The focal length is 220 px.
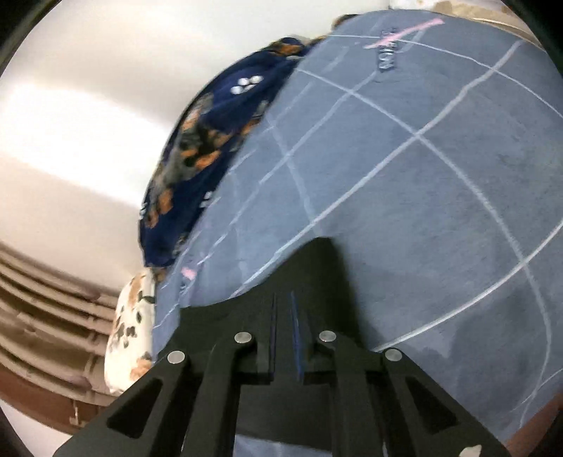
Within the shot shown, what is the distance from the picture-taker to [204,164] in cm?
44.4

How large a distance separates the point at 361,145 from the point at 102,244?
108.2cm

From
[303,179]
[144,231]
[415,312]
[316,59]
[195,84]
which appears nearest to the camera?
[415,312]

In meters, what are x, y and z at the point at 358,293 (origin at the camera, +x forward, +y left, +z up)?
(0.148, -0.057, -0.040)

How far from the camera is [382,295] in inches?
5.23

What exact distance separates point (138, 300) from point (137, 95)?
783mm

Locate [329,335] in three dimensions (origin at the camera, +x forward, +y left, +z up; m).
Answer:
(0.078, -0.019, -0.038)

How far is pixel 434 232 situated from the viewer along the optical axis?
0.376 ft

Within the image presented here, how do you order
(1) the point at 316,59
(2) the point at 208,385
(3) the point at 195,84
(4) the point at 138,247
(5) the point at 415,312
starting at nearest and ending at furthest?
(2) the point at 208,385 < (5) the point at 415,312 < (1) the point at 316,59 < (3) the point at 195,84 < (4) the point at 138,247

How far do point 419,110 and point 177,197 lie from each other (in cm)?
51.6

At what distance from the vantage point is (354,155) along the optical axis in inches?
7.40

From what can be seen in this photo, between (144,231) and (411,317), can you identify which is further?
(144,231)

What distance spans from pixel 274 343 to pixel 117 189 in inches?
32.13

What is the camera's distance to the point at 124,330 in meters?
0.727

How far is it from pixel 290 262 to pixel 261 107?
1.219ft

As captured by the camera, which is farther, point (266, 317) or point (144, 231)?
point (144, 231)

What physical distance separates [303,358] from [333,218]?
0.140 m

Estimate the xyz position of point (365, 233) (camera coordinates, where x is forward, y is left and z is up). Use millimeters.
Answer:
(158, -65, 5)

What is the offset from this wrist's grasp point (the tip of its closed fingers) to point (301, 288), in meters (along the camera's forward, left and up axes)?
(0.044, -0.016, -0.004)

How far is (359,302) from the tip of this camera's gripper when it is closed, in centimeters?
5.9

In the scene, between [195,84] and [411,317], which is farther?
[195,84]

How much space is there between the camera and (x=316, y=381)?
0.062 metres

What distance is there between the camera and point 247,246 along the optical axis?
291 mm

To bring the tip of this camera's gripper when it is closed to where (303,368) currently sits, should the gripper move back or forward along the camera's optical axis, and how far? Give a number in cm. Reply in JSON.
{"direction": "back", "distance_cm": 6.6}

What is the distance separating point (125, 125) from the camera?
17.98 inches

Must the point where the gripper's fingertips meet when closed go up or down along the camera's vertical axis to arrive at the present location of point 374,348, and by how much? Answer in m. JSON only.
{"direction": "down", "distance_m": 0.037}

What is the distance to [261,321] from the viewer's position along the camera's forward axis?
0.294 ft
